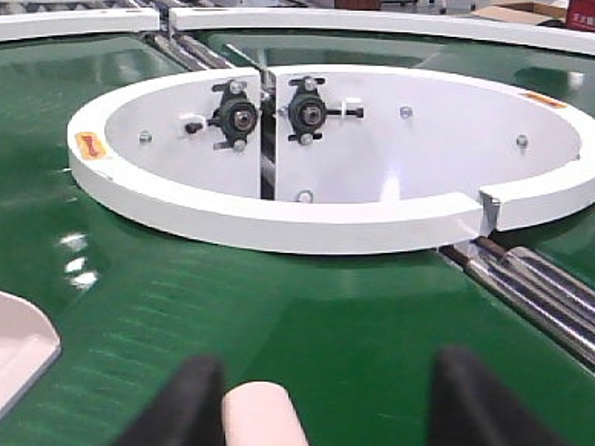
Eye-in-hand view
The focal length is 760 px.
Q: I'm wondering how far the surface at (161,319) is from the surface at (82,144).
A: About 30.5cm
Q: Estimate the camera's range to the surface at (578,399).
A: About 50.3cm
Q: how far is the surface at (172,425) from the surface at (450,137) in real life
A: About 109.5cm
